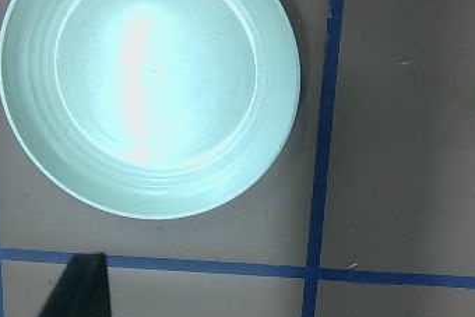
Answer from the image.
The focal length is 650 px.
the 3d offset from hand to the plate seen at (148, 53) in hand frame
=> left: 3.5 inches, up: 0.6 inches, forward: 11.1 inches
